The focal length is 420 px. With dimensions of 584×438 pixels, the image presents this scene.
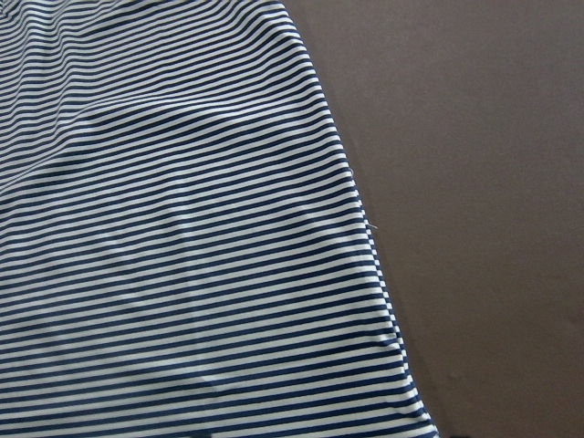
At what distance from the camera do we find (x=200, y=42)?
31.0 centimetres

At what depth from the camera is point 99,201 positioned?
292mm

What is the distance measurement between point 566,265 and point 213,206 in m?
0.204

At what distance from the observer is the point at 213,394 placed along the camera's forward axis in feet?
0.783

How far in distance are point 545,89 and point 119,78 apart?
0.288 metres

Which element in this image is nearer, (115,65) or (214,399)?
(214,399)

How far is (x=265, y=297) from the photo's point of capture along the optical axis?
0.815 feet

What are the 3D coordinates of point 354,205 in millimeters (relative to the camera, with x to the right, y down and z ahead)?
(36, -7, 248)

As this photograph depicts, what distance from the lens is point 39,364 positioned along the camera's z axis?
0.873 feet

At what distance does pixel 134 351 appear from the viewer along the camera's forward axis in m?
0.256

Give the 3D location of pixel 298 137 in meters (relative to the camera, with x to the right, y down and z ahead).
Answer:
(0.004, -0.051, 0.270)

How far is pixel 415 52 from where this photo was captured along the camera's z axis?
273mm

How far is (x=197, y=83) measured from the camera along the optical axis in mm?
301

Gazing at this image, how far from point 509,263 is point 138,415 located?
0.226 meters

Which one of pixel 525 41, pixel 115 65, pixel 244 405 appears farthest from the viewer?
pixel 115 65

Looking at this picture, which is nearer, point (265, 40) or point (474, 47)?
point (474, 47)

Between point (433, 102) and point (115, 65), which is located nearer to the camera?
point (433, 102)

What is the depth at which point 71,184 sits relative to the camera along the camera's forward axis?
0.300 m

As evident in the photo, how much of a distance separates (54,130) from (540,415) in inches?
14.10

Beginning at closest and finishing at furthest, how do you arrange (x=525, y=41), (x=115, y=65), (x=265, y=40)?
1. (x=525, y=41)
2. (x=265, y=40)
3. (x=115, y=65)

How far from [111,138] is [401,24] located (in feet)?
0.707

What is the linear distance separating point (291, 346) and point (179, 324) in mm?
71

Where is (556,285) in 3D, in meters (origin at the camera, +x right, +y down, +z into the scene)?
(0.138, 0.035, 0.221)
